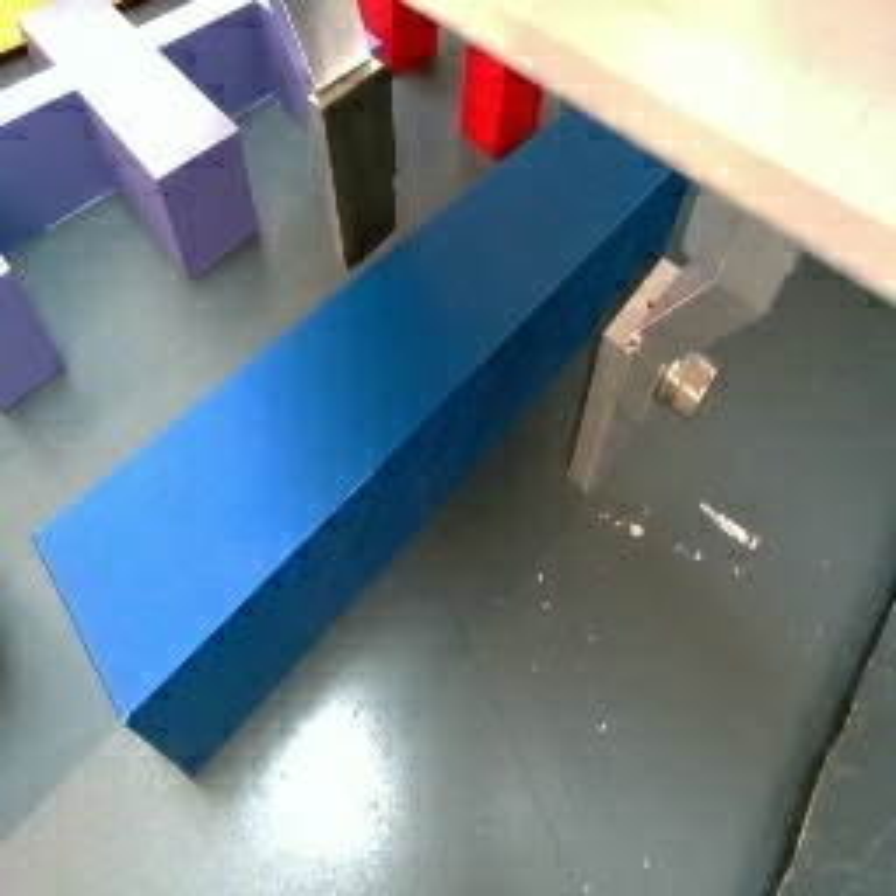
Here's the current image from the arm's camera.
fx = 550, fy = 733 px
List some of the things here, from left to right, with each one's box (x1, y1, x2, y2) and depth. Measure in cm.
1. purple block: [0, 70, 116, 252]; 18.7 cm
2. purple block: [21, 0, 256, 276]; 16.8 cm
3. blue rectangular block: [35, 116, 682, 774]; 10.4 cm
4. purple block: [144, 4, 280, 116]; 21.7 cm
5. purple block: [262, 4, 312, 130]; 22.1 cm
6. light wooden board: [410, 0, 896, 304]; 5.4 cm
7. red block: [462, 46, 542, 158]; 21.3 cm

